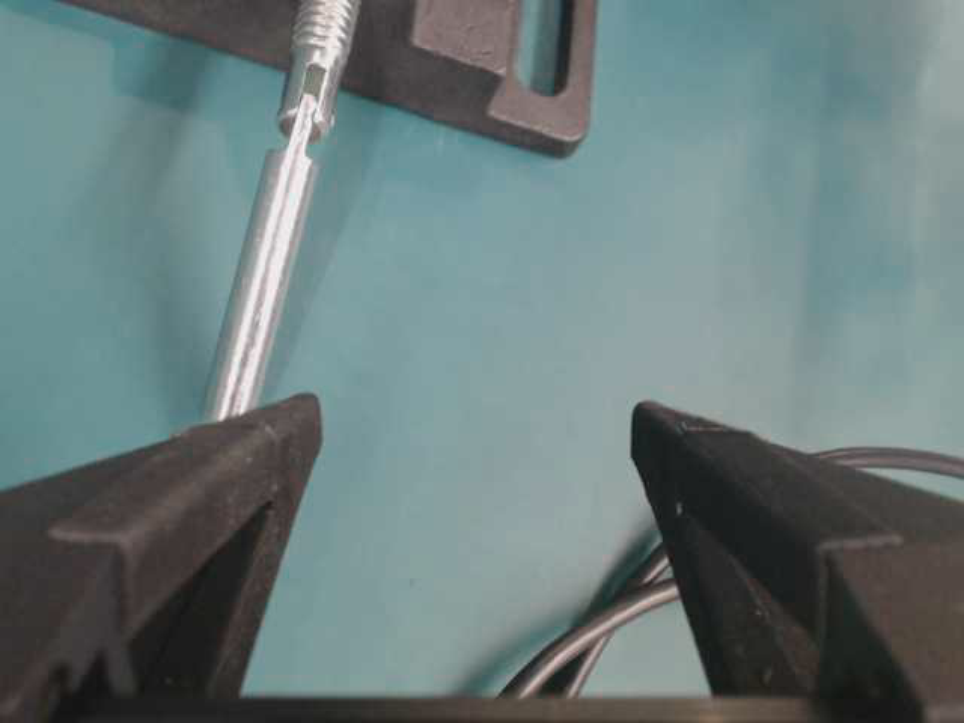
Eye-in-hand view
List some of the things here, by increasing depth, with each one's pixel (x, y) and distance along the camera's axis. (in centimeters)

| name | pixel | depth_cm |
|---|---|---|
| silver metal rod | [324, 29] | 20.9 |
| gray cable | [573, 643] | 21.2 |
| black plastic part | [451, 62] | 24.5 |
| gray cable | [886, 458] | 26.4 |

